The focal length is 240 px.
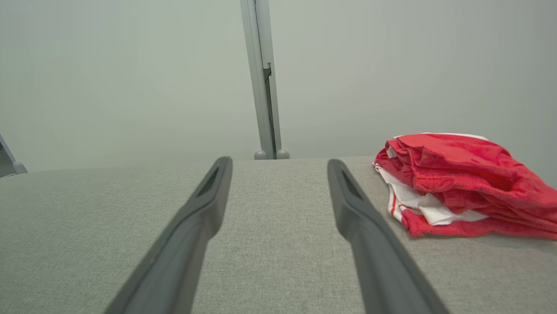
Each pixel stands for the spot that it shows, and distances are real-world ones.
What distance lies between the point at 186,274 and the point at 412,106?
70.9cm

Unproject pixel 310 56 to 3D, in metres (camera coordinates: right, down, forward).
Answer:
(0.081, -0.255, 0.611)

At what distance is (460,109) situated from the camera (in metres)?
0.625

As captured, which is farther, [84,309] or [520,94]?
[520,94]

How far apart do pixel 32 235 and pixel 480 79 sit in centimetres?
92.5

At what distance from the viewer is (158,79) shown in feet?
2.246

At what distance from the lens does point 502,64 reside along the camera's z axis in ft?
1.846

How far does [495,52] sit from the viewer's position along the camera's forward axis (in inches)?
21.81

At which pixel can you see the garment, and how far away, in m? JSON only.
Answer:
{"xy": [466, 190], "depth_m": 0.240}

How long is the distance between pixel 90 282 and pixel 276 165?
293mm

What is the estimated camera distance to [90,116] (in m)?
0.767

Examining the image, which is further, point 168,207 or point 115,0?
point 115,0

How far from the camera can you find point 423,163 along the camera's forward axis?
24.7 cm

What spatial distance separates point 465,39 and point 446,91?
123 millimetres

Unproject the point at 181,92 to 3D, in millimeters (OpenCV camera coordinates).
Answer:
(-278, -186, 695)

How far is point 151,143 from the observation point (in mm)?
789

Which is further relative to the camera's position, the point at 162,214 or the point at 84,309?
the point at 162,214

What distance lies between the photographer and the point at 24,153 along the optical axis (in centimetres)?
87.9
